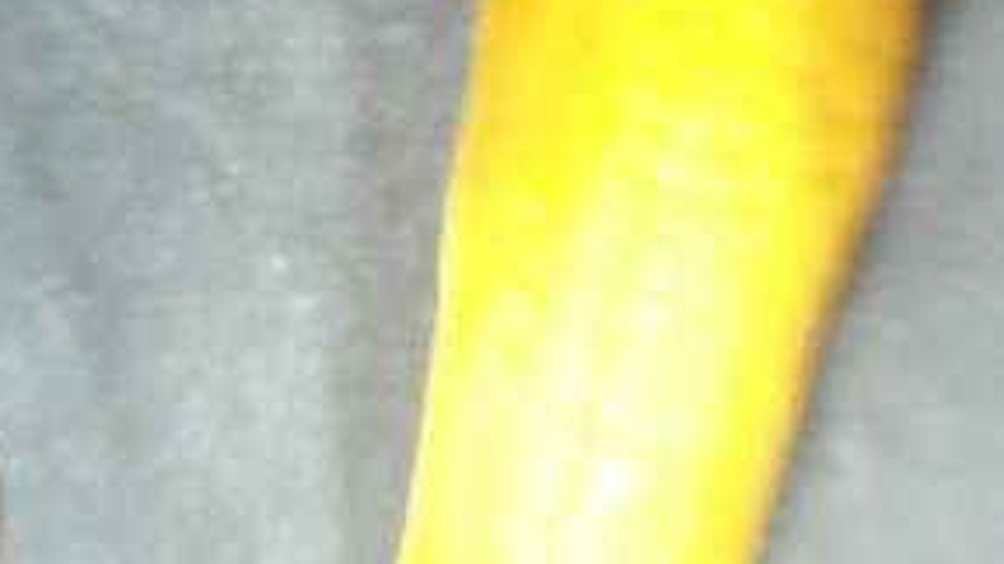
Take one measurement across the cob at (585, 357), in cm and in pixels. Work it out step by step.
True span ≈ 4.2 cm
Edges: (434, 333), (807, 393)
Span in the image = √((807 - 434)² + (393 - 333)²) = 378 px
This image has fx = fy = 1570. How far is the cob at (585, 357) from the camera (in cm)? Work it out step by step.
Distance from the camera = focal length × true span / span in the image = 1570 × 4.2 / 378 = 17.4 cm
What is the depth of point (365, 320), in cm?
21.0
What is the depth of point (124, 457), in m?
0.23
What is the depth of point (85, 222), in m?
0.22
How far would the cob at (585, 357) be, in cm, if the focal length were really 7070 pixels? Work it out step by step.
Distance from the camera = focal length × true span / span in the image = 7070 × 4.2 / 378 = 78.6 cm
